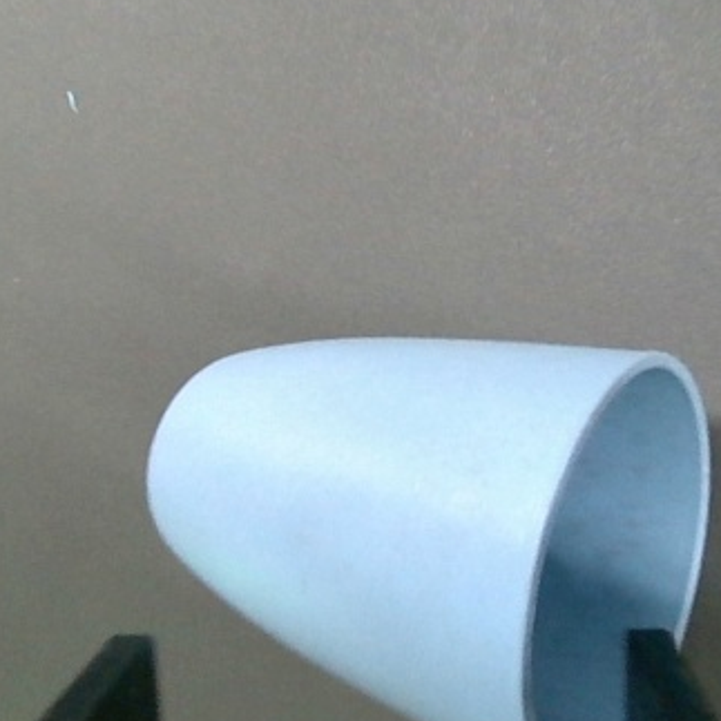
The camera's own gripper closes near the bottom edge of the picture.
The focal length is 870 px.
how far do my fingers have to go to hit the cup seen at <376, 512>, each way
Answer: 0.2 cm to the left / 4.0 cm up / 1.9 cm back
